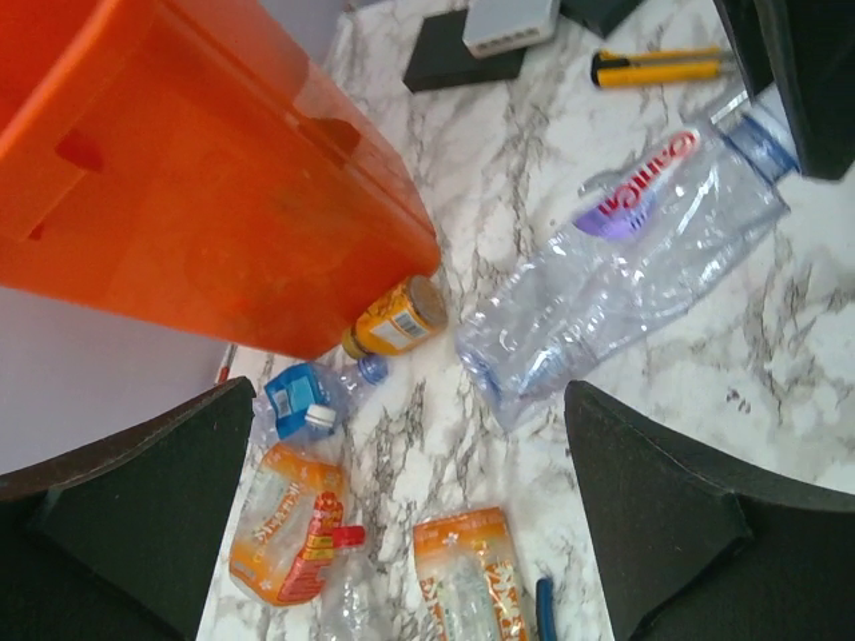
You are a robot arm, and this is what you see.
The fingertips would draw even with the bottle at (643, 254) after a forward move of 7.4cm.
Relative to my fingers, the bottle at (643, 254) is on my right.
